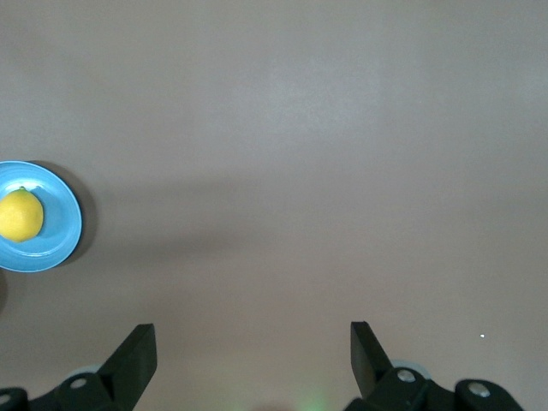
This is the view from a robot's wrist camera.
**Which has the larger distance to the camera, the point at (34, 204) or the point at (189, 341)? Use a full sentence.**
Measured from the camera, the farther of the point at (34, 204) and the point at (189, 341) is the point at (189, 341).

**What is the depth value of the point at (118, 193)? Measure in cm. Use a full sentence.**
Along the camera's viewing axis, the point at (118, 193) is 58.9 centimetres out.

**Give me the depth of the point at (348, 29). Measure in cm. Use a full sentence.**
Relative to the camera, the point at (348, 29) sits at a depth of 56.2 centimetres.

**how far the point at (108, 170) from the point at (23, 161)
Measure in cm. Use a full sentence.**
The direct distance between the point at (108, 170) and the point at (23, 161) works out to 14.3 centimetres.

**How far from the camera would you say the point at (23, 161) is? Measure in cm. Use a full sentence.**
The z-distance from the camera to the point at (23, 161) is 56.8 centimetres.

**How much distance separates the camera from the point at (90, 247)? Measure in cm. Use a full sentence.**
The camera sees the point at (90, 247) at a depth of 60.4 centimetres.

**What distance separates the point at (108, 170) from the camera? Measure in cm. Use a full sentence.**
From where the picture was taken, the point at (108, 170) is about 58.1 centimetres away.

